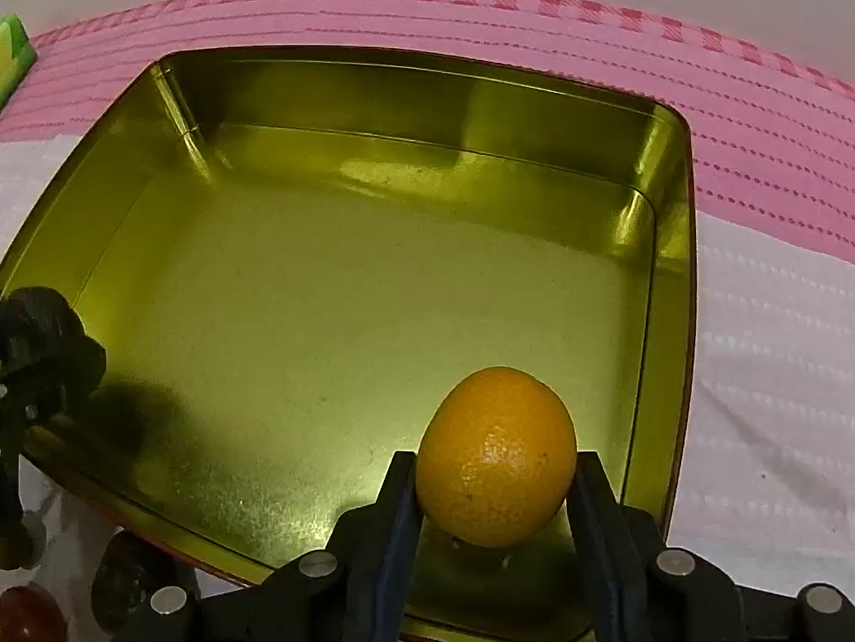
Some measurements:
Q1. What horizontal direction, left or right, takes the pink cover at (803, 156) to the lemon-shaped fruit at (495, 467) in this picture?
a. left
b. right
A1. a. left

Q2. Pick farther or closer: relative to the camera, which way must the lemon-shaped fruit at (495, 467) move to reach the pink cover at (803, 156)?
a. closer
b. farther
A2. b. farther

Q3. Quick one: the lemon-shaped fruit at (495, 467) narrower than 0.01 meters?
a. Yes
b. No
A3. b. No

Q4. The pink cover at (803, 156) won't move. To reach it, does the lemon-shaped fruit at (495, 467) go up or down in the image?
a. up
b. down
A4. a. up

